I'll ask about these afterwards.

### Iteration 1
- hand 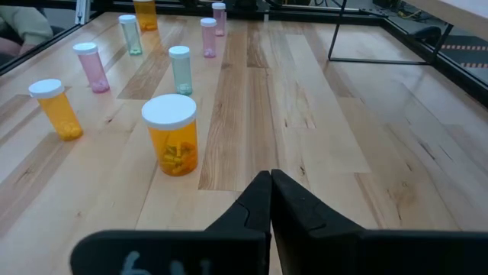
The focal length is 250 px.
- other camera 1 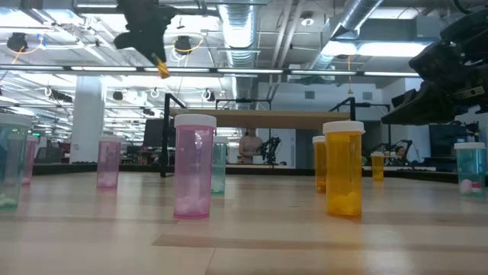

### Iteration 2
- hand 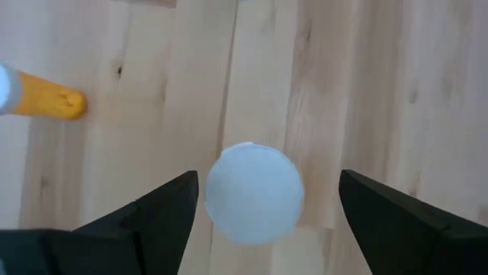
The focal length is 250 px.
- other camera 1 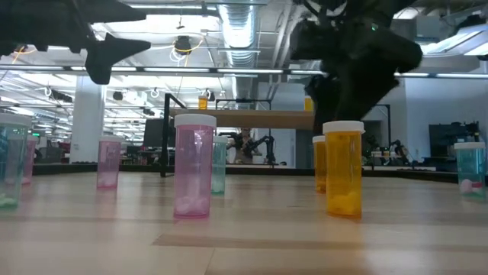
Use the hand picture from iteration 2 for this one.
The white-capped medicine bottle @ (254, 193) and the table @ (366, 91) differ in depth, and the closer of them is the white-capped medicine bottle.
